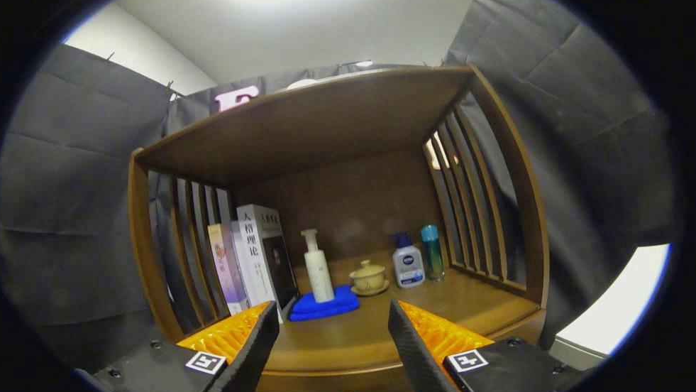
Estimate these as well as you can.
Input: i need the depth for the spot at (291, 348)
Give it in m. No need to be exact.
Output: approximately 0.26 metres
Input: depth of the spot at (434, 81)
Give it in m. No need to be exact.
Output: approximately 0.30 metres
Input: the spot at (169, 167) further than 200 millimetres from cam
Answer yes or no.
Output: yes
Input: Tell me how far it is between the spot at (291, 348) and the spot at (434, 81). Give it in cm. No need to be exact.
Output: approximately 50 centimetres
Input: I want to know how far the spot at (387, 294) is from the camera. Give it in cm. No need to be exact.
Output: approximately 45 centimetres
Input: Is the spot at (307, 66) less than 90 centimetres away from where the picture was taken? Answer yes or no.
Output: no
